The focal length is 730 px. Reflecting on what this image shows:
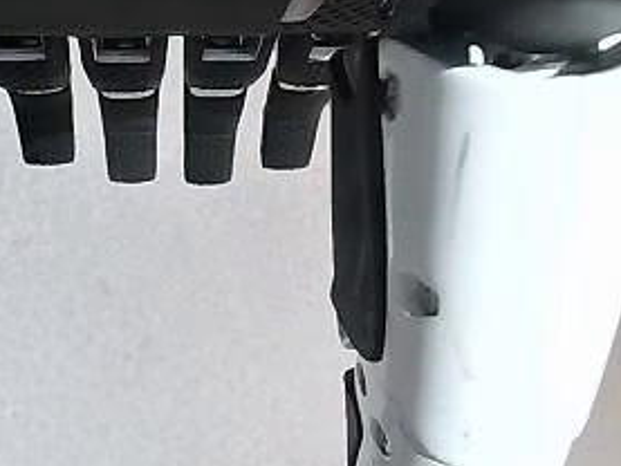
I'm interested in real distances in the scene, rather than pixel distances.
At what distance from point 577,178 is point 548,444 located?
3.5 cm

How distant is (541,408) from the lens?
9.2 cm

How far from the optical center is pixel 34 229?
1.952 ft

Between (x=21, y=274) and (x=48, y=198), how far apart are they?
0.230 feet

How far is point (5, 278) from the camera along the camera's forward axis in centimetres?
57.7

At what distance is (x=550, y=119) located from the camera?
0.252 ft

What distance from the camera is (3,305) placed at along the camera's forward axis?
1.884ft

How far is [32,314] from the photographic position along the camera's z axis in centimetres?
59.0

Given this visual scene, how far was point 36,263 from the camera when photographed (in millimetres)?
595

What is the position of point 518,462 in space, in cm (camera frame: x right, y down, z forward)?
(2.5, 2.9, 9.7)

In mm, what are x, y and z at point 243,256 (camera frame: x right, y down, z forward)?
(-71, 25, 731)

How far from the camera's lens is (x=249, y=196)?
740 mm

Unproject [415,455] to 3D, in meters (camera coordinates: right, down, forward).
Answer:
(0.013, 0.029, 0.099)

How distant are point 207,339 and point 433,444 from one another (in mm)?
620

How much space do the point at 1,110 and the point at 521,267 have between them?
584 mm

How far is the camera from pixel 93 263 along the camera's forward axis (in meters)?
0.628

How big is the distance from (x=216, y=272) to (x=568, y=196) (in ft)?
2.107

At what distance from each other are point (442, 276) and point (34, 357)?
1.871 feet
